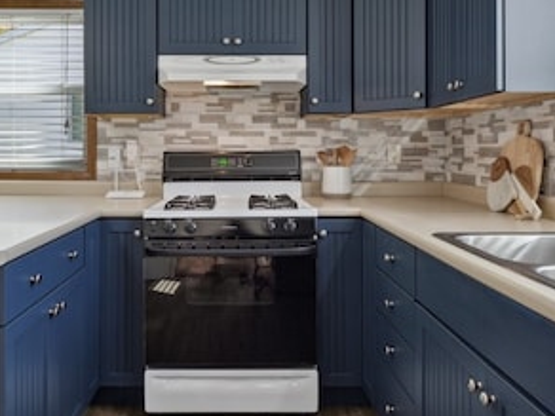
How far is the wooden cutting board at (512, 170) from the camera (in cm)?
216.6
